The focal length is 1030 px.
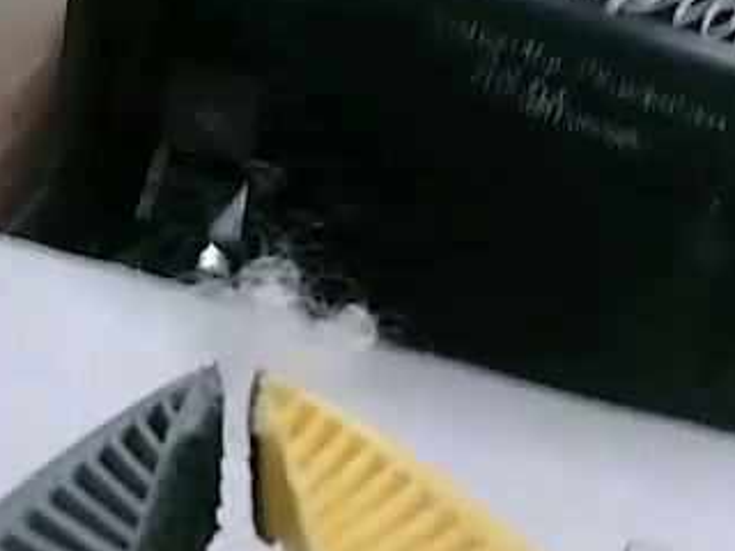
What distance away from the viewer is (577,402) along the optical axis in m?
0.56

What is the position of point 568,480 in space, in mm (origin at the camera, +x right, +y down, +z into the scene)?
(93, 95, 504)

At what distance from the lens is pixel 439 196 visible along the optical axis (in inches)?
27.97

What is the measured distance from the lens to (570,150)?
2.145 ft

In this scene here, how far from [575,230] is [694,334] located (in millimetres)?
118

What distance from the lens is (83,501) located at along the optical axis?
0.319 feet

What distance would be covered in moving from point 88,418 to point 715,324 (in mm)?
457

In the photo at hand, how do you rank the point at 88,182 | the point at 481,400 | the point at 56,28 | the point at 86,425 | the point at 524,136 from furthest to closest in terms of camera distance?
the point at 88,182 > the point at 56,28 > the point at 524,136 > the point at 481,400 > the point at 86,425

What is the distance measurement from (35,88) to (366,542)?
155.5 centimetres

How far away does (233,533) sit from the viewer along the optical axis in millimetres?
418

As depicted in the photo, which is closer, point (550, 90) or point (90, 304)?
point (90, 304)

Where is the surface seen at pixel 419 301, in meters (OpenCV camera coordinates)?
(0.038, 0.019, 0.775)

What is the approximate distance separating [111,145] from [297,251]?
132.3cm

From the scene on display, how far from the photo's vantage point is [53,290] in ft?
1.71

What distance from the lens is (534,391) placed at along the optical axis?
0.56 metres

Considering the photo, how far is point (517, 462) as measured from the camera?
506 millimetres

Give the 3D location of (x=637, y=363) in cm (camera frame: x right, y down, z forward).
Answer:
(19.2, 6.2, 76.4)

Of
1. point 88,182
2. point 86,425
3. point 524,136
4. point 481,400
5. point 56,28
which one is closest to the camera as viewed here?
point 86,425

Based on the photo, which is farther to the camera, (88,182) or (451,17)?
(88,182)

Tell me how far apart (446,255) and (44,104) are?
3.439 feet

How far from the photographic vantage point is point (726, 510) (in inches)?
20.39

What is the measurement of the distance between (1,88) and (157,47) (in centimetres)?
58.8
